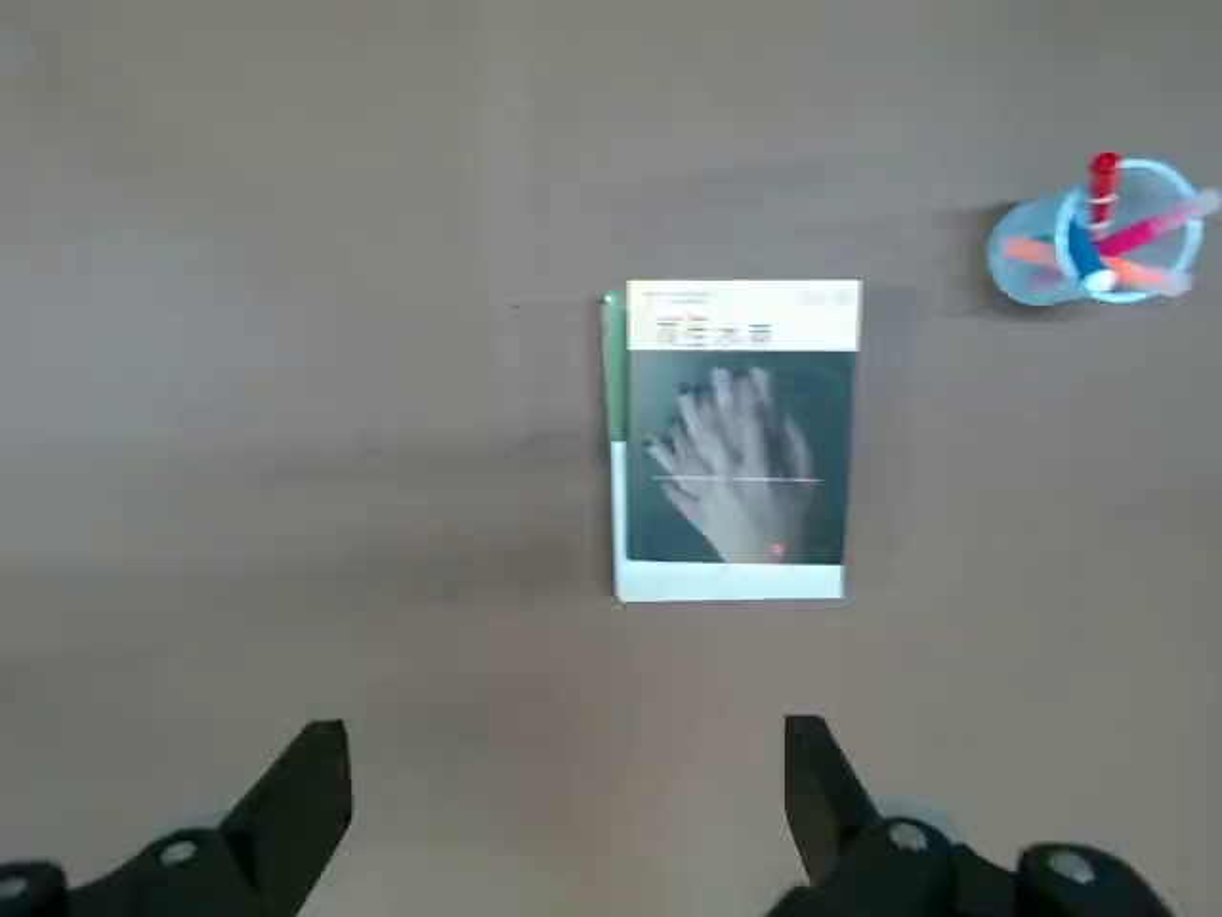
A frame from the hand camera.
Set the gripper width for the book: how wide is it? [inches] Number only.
7
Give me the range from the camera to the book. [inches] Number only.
21
